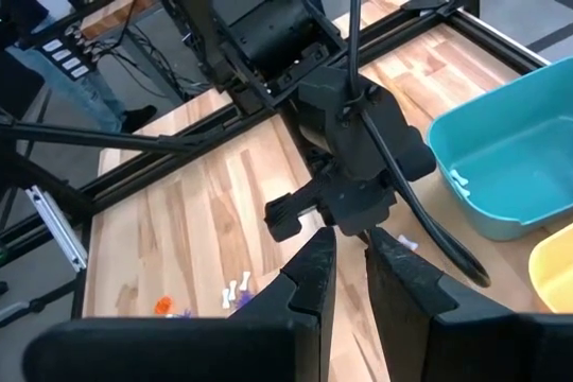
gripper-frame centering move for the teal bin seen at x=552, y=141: 258 mm right and 34 mm down.
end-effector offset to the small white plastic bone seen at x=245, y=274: 113 mm left, 206 mm down and 284 mm forward.
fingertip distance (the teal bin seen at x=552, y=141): 398 mm.
